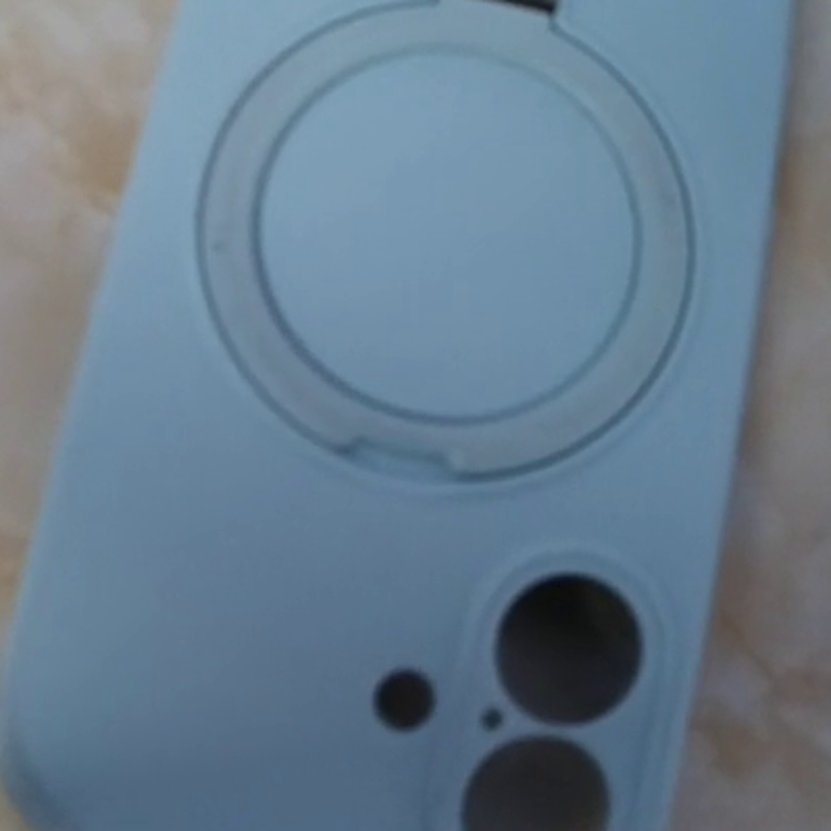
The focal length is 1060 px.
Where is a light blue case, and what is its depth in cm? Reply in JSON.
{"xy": [367, 602], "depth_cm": 11.2}
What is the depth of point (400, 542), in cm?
11.3
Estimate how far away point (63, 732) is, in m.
0.11
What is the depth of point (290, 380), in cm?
11.7
